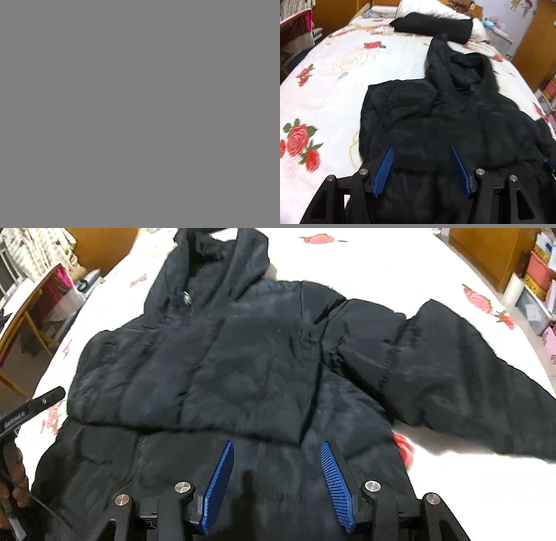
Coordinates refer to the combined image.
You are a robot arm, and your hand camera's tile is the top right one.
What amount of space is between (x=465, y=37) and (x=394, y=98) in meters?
0.768

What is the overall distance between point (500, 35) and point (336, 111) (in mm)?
1702

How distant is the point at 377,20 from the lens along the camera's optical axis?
2.814 ft

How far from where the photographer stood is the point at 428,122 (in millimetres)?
195

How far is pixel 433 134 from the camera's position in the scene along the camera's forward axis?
0.184 metres

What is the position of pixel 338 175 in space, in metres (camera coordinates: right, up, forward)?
(-0.140, -0.110, 0.155)

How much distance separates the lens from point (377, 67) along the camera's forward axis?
36.5cm

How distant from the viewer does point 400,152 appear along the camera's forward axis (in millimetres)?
159

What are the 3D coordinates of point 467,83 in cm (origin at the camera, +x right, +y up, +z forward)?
(13.6, 7.9, 30.4)

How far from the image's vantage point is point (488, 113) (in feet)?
0.790

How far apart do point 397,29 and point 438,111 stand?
27.25 inches

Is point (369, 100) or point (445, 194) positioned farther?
point (369, 100)

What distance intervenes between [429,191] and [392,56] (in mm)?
446

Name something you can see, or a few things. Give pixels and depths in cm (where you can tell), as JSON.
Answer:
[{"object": "pillow", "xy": [423, 7]}, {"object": "bed", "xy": [325, 75], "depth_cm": 31.3}]

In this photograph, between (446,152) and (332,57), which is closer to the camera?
(446,152)

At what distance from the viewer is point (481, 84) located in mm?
320

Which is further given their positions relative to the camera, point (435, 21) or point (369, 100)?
point (435, 21)

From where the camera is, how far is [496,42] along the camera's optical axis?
1.077 meters
